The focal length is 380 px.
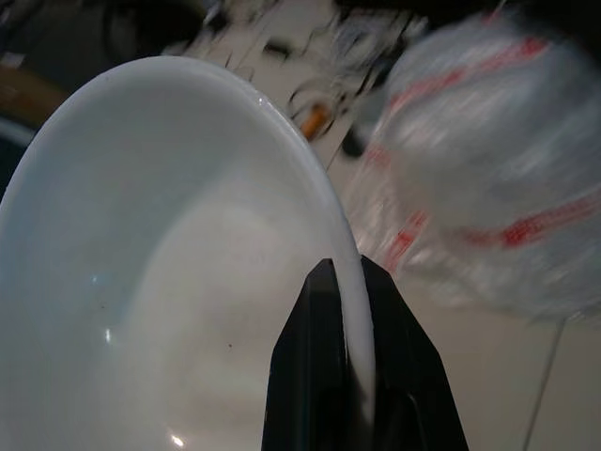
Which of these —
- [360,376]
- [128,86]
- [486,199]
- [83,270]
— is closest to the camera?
[360,376]

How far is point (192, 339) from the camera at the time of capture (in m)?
0.134

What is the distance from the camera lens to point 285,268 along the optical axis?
11.4 cm

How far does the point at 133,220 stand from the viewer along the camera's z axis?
5.63 inches

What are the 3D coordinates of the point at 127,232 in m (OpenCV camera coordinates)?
(-0.066, 0.005, 0.145)

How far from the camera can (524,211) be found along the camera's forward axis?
53.1 centimetres

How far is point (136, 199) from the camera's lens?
14.0 centimetres

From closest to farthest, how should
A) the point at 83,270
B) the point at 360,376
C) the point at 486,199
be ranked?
1. the point at 360,376
2. the point at 83,270
3. the point at 486,199

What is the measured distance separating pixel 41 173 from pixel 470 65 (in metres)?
0.623

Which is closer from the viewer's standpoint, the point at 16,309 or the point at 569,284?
the point at 16,309

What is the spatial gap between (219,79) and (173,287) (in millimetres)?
81

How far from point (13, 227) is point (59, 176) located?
2.7 cm

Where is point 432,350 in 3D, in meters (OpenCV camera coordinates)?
(0.023, 0.023, 0.067)

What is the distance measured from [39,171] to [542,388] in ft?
2.395

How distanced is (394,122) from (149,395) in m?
0.562

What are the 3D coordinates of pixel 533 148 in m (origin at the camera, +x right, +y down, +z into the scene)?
(0.306, -0.094, 0.499)

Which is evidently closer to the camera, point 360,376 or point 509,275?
point 360,376

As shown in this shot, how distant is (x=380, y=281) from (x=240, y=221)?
0.057 metres

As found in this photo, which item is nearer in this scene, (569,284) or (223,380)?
(223,380)

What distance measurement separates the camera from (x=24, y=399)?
0.138 m

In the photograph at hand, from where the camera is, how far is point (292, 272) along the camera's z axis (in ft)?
0.369

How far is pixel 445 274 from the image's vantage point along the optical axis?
2.236 feet

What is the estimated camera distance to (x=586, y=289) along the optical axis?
573 mm
